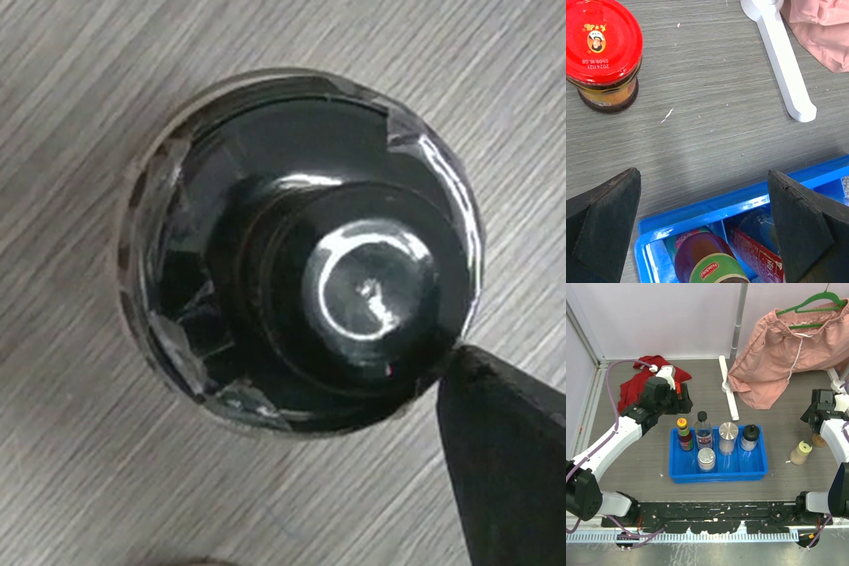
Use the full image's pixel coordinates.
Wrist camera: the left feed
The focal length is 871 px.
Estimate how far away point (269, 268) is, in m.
0.12
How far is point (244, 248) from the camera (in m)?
0.13
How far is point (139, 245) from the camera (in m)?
0.13
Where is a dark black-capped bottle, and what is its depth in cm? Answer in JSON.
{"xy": [300, 253], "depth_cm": 11.9}
